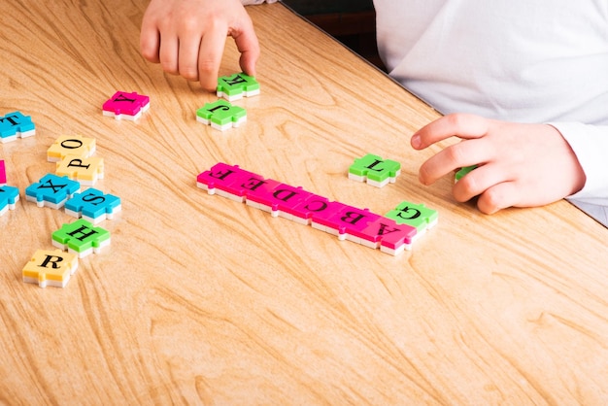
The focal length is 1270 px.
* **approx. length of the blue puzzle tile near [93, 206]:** 36mm
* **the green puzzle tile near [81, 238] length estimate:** 36mm
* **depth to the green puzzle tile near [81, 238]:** 792mm
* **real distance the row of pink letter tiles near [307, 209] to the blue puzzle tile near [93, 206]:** 139mm
